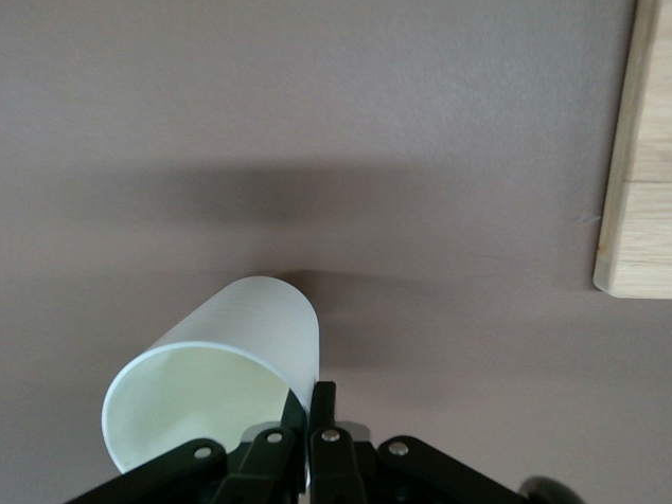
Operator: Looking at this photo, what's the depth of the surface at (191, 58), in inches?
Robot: about 7.4in
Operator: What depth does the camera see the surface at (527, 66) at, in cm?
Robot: about 17.8cm
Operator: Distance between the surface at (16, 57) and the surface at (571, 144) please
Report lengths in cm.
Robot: about 26.2cm
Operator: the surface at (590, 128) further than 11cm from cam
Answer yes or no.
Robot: yes
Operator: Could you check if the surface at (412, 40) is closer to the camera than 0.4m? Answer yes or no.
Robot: yes
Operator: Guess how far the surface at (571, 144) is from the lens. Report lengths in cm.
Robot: about 18.4cm
